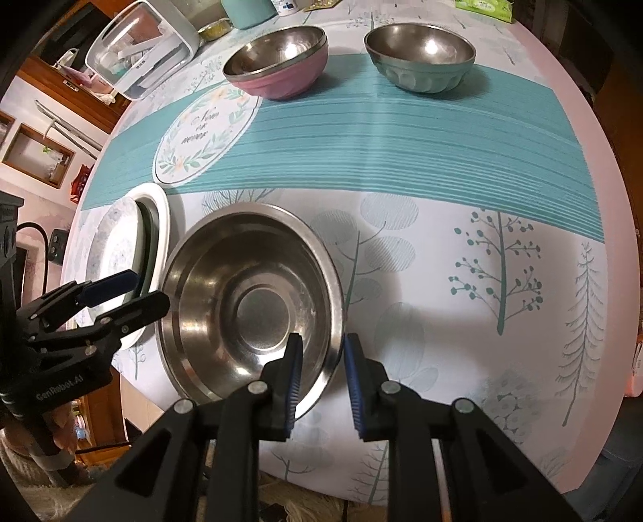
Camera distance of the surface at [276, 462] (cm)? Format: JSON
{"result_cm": 16.5}
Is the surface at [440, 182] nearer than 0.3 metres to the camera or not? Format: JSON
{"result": true}
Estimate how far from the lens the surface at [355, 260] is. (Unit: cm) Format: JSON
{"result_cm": 17.9}
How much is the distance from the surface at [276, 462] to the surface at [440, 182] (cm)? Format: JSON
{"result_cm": 27.2}
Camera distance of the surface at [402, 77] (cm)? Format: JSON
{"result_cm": 16.2}
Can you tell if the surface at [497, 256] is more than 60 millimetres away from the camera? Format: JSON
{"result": true}
